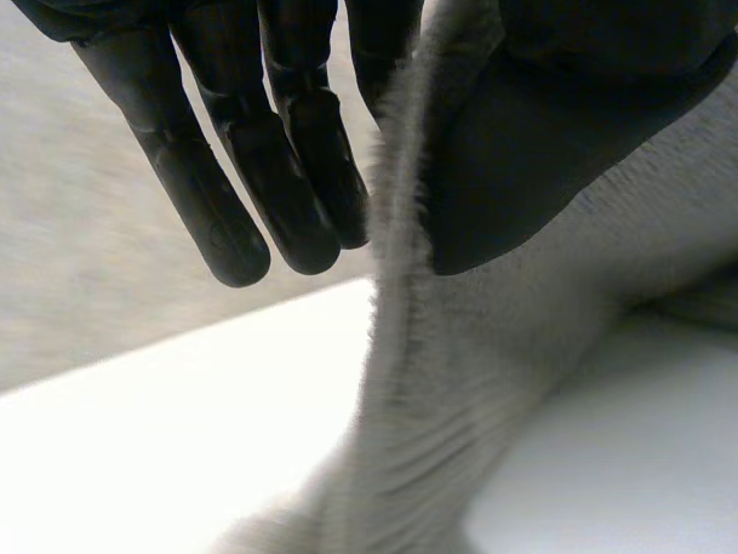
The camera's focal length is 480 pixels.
Query: Estimate the real-world distance between the surface at [183, 261] and the surface at [79, 147]. Report lengths in mm. Roughly is fine.
Result: Approximately 168 mm
Query: Now find how far the surface at [56, 308] is from the surface at [6, 370]. Report lengths in mm. Roughly is fine.
Result: Approximately 82 mm
Query: depth from camera for the surface at [56, 308]
Report lengths in mm. Roughly is fine.
Result: Approximately 531 mm
Query: distance the surface at [23, 78] and the surface at [29, 182]
Report lengths in mm. Roughly is fine.
Result: Approximately 110 mm
Query: How far from the camera would you say the surface at [23, 78] is? Report lengths in mm. Roughly is fine.
Result: Approximately 501 mm
Query: Estimate the distance from the camera to the surface at [79, 147]. Report lengths in mm. Roughly is fine.
Result: Approximately 527 mm
